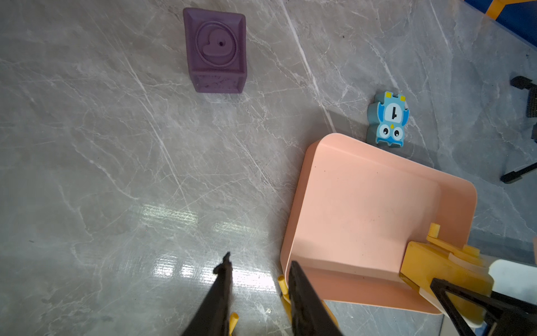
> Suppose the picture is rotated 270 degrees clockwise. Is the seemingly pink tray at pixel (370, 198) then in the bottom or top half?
top
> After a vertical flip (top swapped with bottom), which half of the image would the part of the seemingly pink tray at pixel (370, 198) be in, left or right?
right
